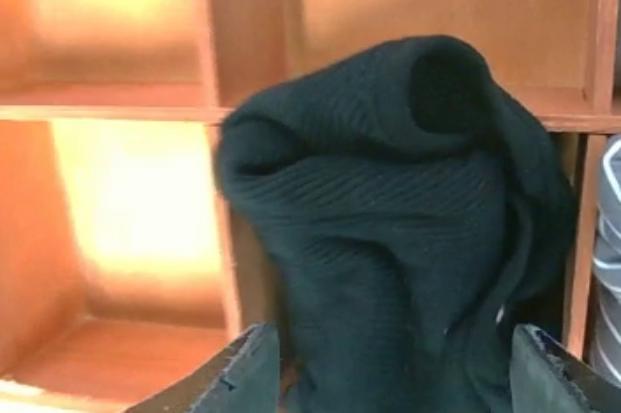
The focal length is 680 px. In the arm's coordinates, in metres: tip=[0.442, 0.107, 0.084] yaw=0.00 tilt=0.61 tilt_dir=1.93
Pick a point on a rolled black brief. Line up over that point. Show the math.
Rolled black brief: at (393, 252)
Spot straight below the gripper: (397, 311)
Offset right in the picture ≈ 0.000 m
Offset up in the picture ≈ 0.015 m
Picture right, in the arm's axes = (cos(yaw), sin(yaw)) = (cos(0.00), sin(0.00)) = (1.000, 0.000)
Picture up, in the arm's axes = (-sin(yaw), cos(yaw)) = (0.000, 1.000)
Move = offset right × picture right + offset up × picture up = 0.000 × (1.000, 0.000) + 0.015 × (0.000, 1.000) = (0.000, 0.015) m
Target = tip + move = (0.442, 0.107) + (0.000, 0.015) = (0.442, 0.122) m
Length of the move = √(0.000² + 0.015²) = 0.015 m
Lined up before the move (within 0.02 m)? 0.015 < 0.02, so yes
